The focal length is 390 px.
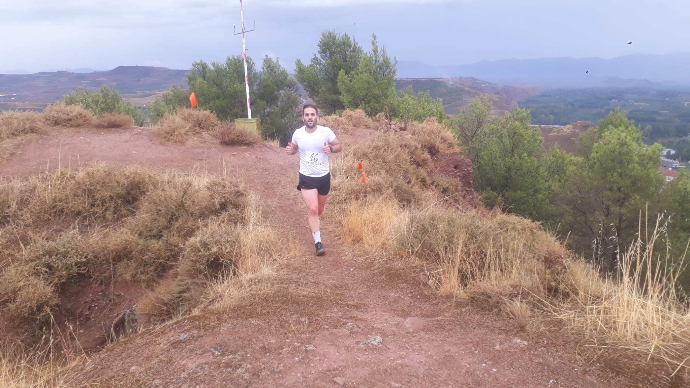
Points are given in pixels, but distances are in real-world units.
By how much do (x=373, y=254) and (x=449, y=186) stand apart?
5518mm

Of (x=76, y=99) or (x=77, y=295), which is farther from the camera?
(x=76, y=99)

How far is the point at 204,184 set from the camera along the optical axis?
19.2 ft

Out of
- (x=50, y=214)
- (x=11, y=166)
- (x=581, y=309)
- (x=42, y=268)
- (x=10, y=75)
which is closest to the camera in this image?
(x=581, y=309)

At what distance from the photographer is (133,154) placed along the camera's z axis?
26.5 feet

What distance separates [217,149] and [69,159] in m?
3.01

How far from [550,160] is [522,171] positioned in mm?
9512

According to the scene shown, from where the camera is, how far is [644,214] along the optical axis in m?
16.9

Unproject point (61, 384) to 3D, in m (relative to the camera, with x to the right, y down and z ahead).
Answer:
(-1.64, 1.10, 2.25)

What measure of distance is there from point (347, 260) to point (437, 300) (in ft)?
4.21

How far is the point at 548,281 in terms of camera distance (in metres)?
3.52

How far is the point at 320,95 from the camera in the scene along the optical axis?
2323cm

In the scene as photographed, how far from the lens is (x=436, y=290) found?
3.64m

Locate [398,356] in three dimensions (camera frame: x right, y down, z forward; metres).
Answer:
(0.34, 1.04, 2.49)

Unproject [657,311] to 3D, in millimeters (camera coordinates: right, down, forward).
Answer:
(2302, 863, 2871)

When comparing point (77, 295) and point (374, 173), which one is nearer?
point (77, 295)

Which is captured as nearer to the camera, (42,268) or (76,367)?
(76,367)

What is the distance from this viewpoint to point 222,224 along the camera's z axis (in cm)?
492

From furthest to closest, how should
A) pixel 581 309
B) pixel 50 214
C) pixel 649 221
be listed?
1. pixel 649 221
2. pixel 50 214
3. pixel 581 309

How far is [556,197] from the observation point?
1986cm

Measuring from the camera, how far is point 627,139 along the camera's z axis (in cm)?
1753

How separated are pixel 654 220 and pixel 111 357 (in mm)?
20821

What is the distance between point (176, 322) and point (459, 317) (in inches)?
88.3
